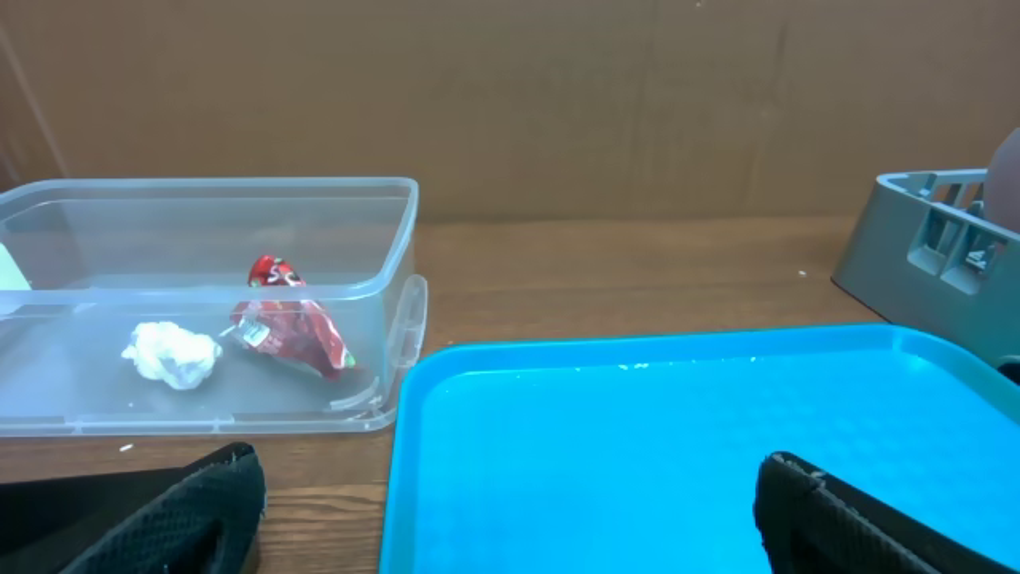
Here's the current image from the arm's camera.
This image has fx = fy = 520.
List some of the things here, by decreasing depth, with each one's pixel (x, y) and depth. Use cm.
1. clear plastic container: [83, 262], 44.4 cm
2. gray plastic basket: [921, 252], 41.8 cm
3. blue plastic tray: [636, 455], 31.0 cm
4. crumpled white paper: [176, 356], 29.3 cm
5. red snack wrapper: [303, 330], 28.6 cm

